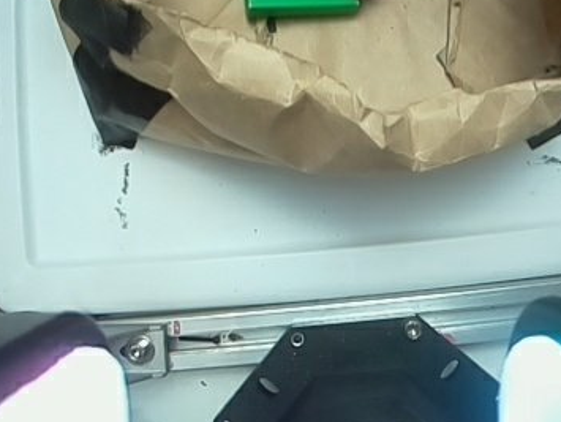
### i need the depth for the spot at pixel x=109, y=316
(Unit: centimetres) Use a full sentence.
From where the picture was taken, the spot at pixel x=109, y=316 is about 32.7 centimetres away.

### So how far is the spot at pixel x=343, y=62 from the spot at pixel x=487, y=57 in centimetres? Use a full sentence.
The estimated distance from the spot at pixel x=487, y=57 to the spot at pixel x=343, y=62 is 8.7 centimetres.

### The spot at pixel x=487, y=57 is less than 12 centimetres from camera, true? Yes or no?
no

